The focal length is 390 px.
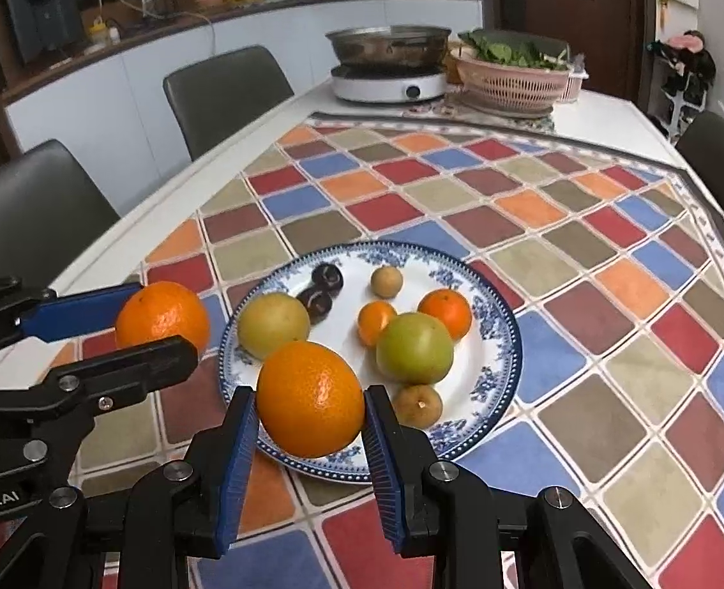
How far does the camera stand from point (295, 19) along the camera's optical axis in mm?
1517

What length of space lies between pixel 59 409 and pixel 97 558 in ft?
0.15

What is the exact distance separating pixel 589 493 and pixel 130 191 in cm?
119.6

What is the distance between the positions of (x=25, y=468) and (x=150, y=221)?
458 millimetres

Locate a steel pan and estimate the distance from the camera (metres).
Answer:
[390,62], 0.651 metres

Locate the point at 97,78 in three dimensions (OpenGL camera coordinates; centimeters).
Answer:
(-67.8, 57.9, -74.9)

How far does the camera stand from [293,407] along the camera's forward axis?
106 mm

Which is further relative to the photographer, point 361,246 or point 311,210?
point 311,210

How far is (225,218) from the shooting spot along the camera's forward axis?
436 mm

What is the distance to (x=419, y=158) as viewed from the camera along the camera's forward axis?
51.8cm

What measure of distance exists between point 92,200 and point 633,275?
94.0 centimetres

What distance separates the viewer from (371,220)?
408 millimetres

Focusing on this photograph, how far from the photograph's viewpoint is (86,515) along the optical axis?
5.7cm

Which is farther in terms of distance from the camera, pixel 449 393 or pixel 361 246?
pixel 361 246

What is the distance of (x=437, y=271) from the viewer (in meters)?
0.33

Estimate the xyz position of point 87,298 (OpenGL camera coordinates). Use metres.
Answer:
(-0.112, -0.002, -0.133)

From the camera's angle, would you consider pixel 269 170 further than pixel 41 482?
Yes

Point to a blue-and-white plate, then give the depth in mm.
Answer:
[495,337], 270 mm

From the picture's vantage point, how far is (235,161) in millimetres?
563
